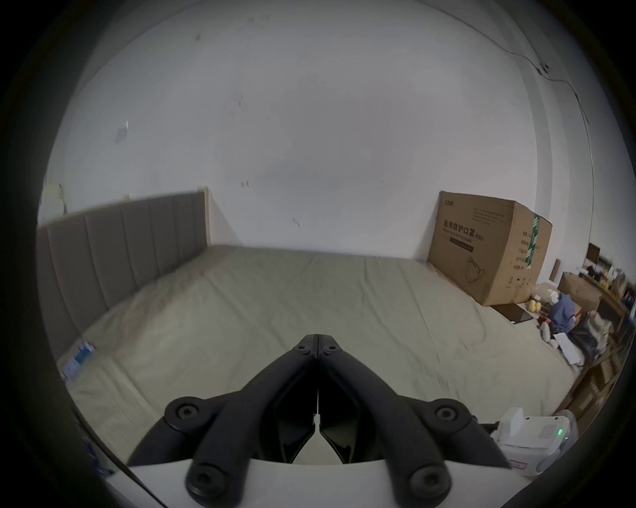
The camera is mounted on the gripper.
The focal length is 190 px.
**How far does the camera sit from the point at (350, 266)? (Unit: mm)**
953

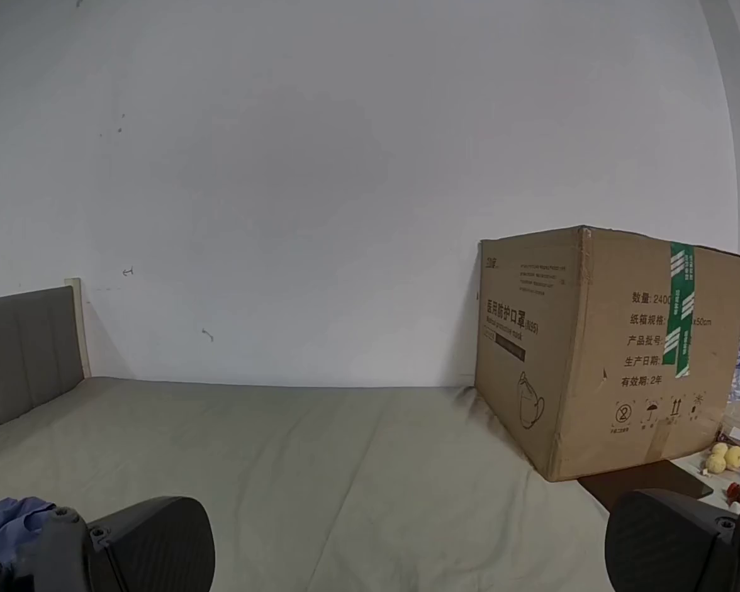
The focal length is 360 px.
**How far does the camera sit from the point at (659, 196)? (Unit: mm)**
1107

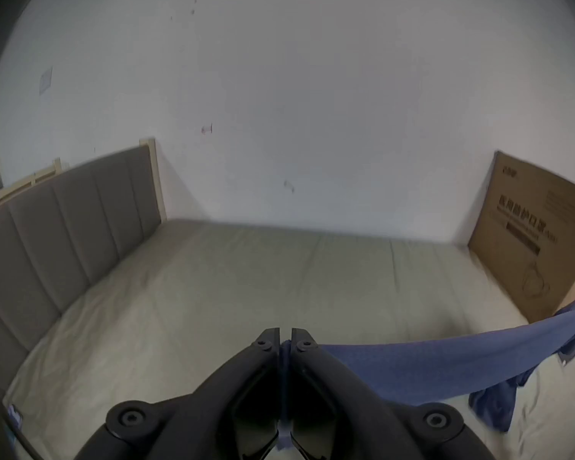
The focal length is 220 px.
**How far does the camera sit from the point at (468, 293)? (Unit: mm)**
527

